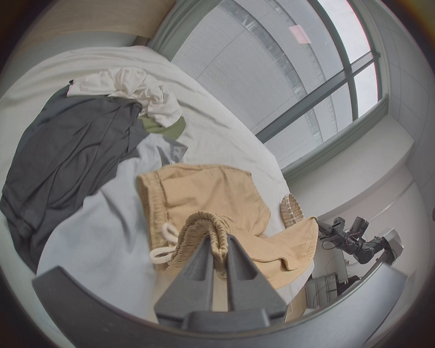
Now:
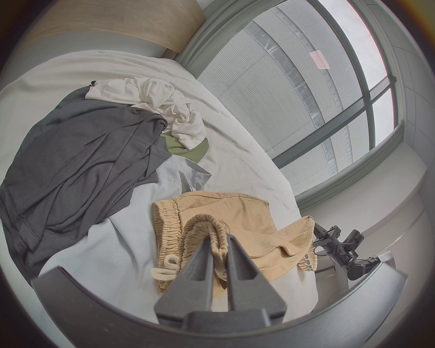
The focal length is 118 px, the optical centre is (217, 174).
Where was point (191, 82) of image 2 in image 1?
[164, 65]
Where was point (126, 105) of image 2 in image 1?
[103, 96]
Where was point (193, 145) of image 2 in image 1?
[169, 123]
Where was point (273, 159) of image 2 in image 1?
[256, 134]
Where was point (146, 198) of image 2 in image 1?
[130, 170]
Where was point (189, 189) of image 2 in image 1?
[169, 162]
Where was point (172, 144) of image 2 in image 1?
[149, 124]
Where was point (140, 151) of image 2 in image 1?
[121, 132]
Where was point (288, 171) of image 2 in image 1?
[272, 145]
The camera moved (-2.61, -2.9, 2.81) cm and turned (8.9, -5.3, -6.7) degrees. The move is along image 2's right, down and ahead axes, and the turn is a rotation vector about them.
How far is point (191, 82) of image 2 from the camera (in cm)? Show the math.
Match in image 1: (164, 65)
Lens distortion: too large to triangulate
Depth by eye ≈ 64.9 cm
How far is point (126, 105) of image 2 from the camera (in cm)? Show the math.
Match in image 1: (103, 96)
Lens distortion: too large to triangulate
Depth by eye ≈ 17.4 cm
